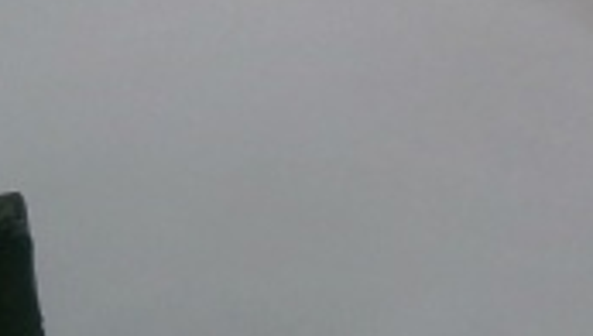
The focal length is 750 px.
closer: the spot at (135,128) or the spot at (323,313)	the spot at (323,313)
closer: the spot at (546,245) or the spot at (515,121)	the spot at (546,245)
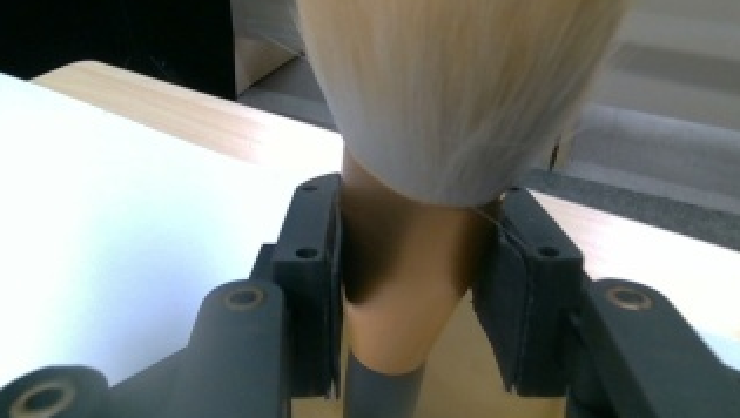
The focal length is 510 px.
closer: the brush seen at (466,45) or the spot at (69,210)	the brush seen at (466,45)
closer: the spot at (165,231) or the spot at (454,130)	the spot at (454,130)
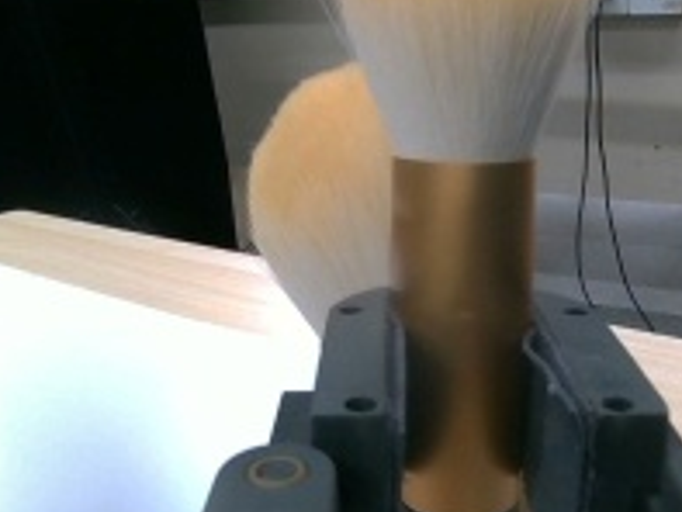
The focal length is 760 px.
closer: the spot at (261,39) or the spot at (226,268)	the spot at (226,268)
closer: the spot at (586,171) or the spot at (64,316)	the spot at (64,316)
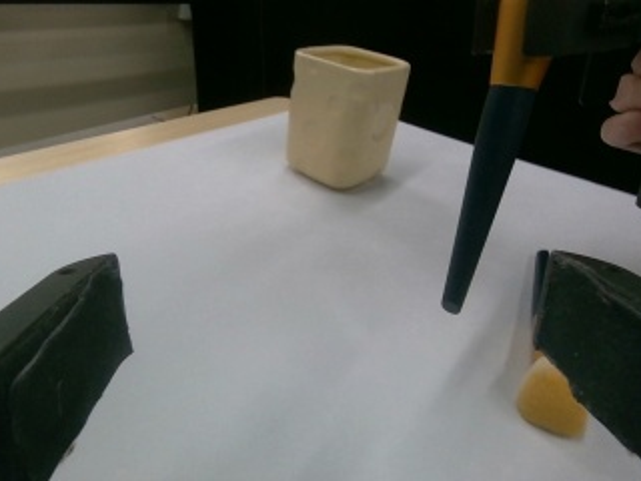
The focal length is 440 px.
closer: the spot at (327,217) or the spot at (519,343)	the spot at (519,343)
closer: the held brush seen at (479,215) or the spot at (107,69)	the held brush seen at (479,215)
